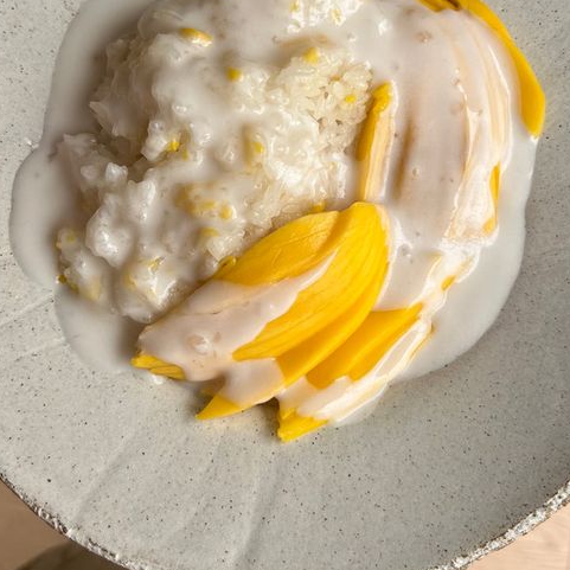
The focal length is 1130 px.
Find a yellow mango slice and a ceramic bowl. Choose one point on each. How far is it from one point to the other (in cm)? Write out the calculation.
Yellow mango slice: pixel (320, 308), depth ≈ 34.5 cm
Ceramic bowl: pixel (427, 424), depth ≈ 35.4 cm
Gap in the image plane ≈ 5.0 cm
Depth gap = 35.4 − 34.5 = 0.9 cm
Straight-line distance = √(gap in the image plane² + depth gap²) = √(5.0² + 0.9²) = 5.1 cm
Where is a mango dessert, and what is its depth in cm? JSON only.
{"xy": [306, 178], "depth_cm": 35.6}
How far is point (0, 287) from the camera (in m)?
0.350
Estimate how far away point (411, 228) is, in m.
0.362
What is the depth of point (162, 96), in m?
0.345
